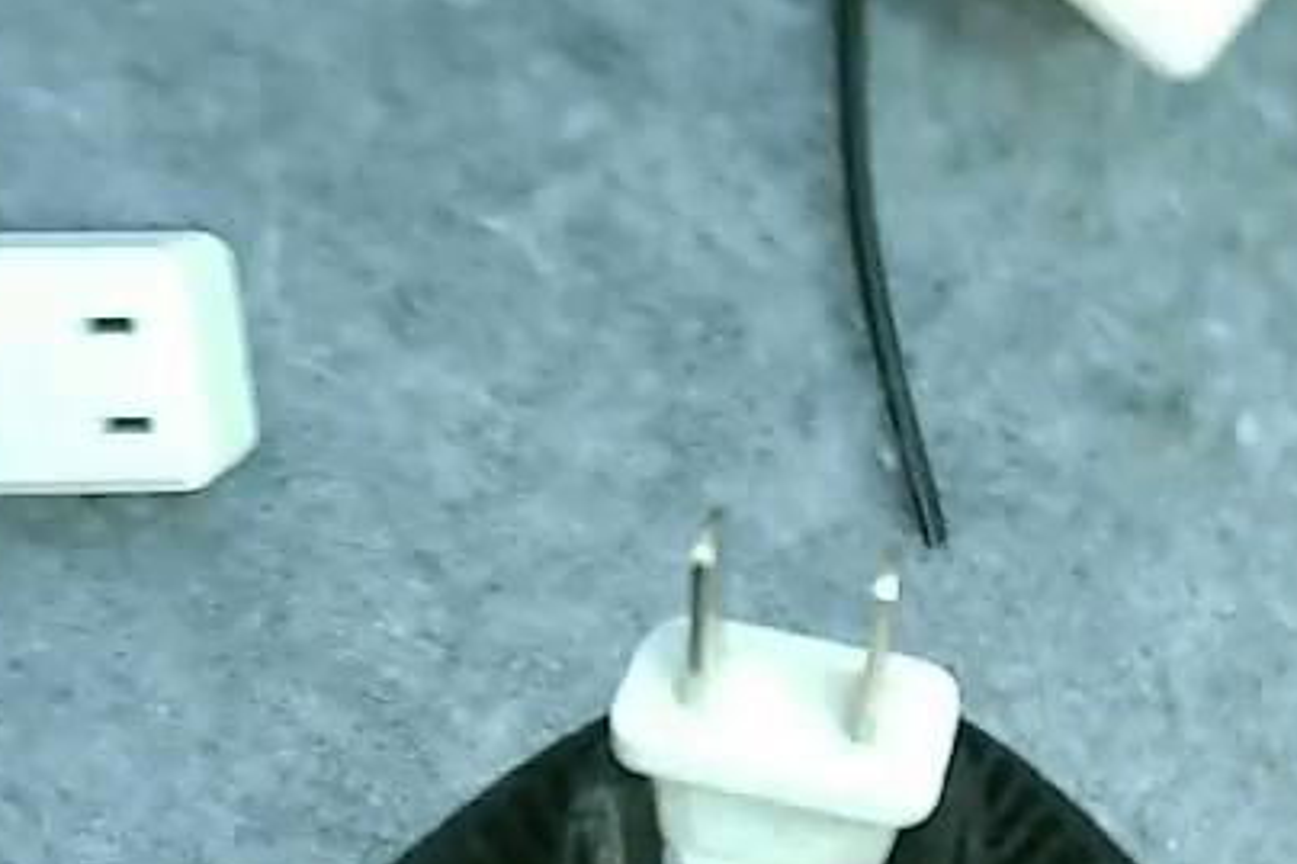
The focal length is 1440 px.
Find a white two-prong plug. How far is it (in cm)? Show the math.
Location: (791, 753)
Endpoints: (621, 686), (893, 836)
Size in pixels = √((893 − 621)² + (836 − 686)²) = 311 px
Physical size ≈ 2.5 cm
Distance = focal length × physical size / size in pixels = 1440 × 2.5 / 311 = 11.6 cm
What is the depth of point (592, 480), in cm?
19.3
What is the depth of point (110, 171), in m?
0.177
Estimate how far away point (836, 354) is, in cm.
18.5
